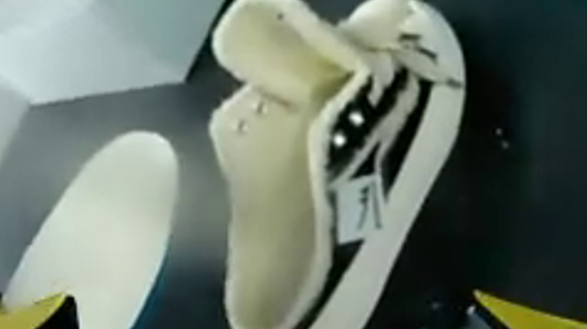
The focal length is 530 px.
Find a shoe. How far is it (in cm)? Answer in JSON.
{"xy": [335, 157], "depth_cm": 27.2}
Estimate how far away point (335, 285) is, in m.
0.277
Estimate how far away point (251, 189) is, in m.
0.307
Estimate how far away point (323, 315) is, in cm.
27.5
